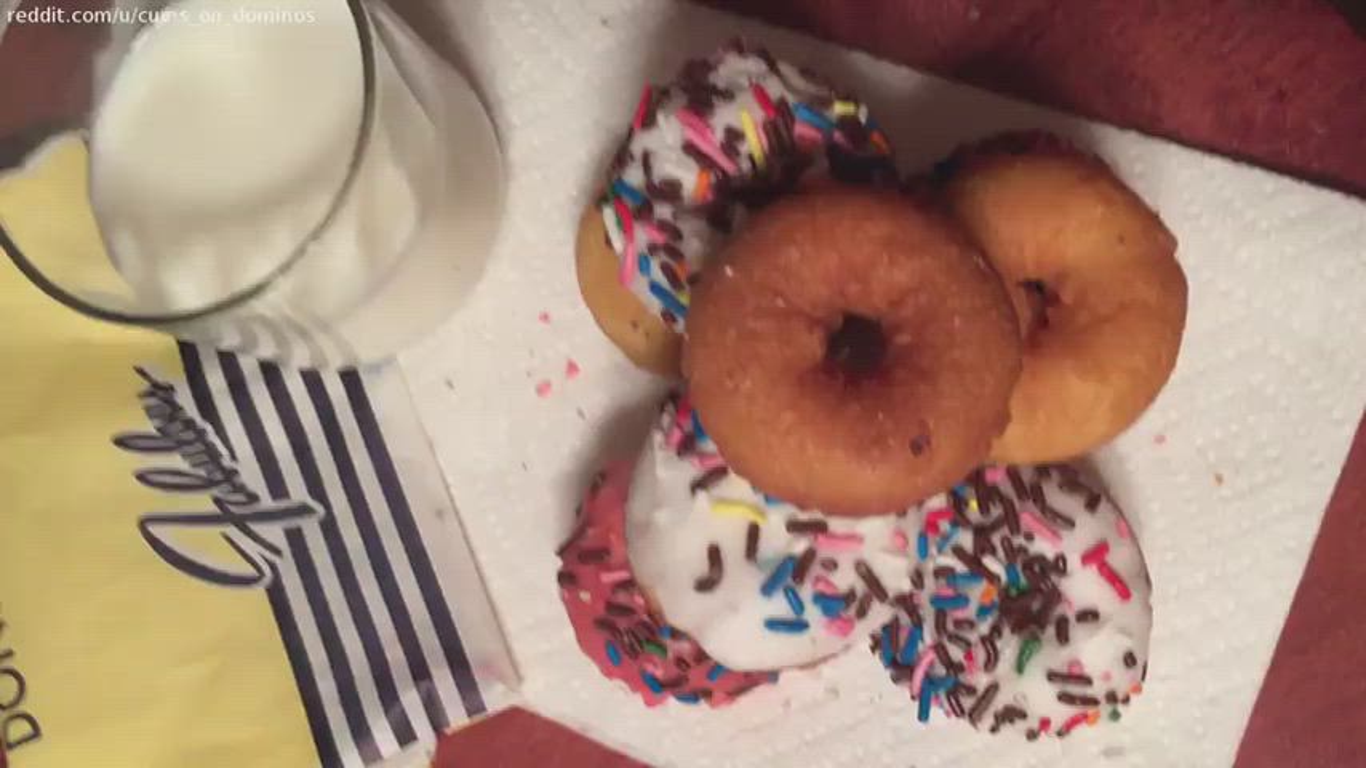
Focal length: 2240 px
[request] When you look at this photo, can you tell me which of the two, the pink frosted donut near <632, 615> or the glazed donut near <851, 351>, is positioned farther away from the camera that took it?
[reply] pink frosted donut
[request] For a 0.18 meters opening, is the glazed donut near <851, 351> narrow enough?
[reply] yep
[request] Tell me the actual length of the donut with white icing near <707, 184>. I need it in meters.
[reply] 0.079
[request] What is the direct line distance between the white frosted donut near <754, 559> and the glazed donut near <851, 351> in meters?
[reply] 0.070
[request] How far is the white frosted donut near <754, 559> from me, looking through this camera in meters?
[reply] 0.549
